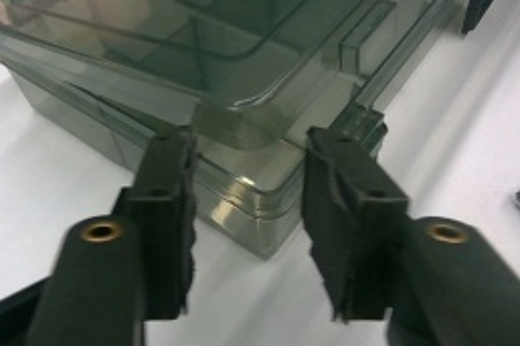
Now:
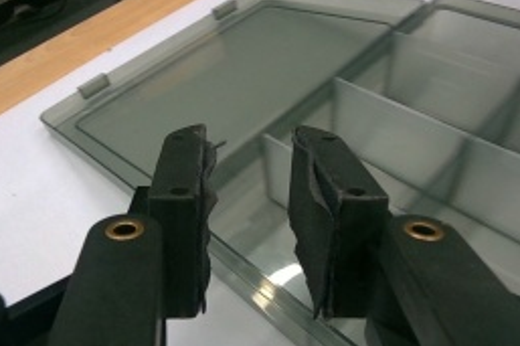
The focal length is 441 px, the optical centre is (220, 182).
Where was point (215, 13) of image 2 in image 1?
out of view
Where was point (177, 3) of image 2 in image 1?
out of view
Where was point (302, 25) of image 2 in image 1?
out of view
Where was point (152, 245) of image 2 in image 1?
on the gripper
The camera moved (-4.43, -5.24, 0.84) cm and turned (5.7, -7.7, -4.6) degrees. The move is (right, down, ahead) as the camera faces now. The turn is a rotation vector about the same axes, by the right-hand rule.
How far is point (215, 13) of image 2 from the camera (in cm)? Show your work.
In image 1: out of view, so can't triangulate
Depth ~ 32.4 cm
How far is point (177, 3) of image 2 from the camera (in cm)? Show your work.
In image 1: out of view, so can't triangulate
Depth ~ 41.0 cm
